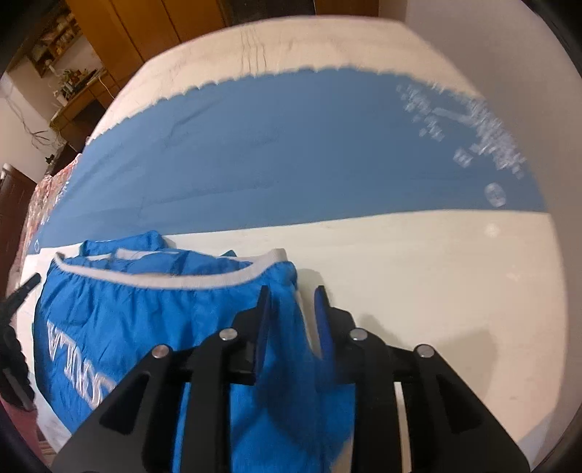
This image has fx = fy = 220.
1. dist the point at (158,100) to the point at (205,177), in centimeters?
My estimate is 26.3 centimeters.
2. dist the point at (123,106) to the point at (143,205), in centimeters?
My estimate is 37.4 centimeters.
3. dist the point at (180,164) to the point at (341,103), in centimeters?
My estimate is 20.4 centimeters.
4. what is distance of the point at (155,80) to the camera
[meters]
Looks like 0.354 meters.
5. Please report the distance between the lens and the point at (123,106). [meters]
Roughly 0.338 meters from the viewpoint.
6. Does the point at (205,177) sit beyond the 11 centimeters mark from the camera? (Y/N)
Y
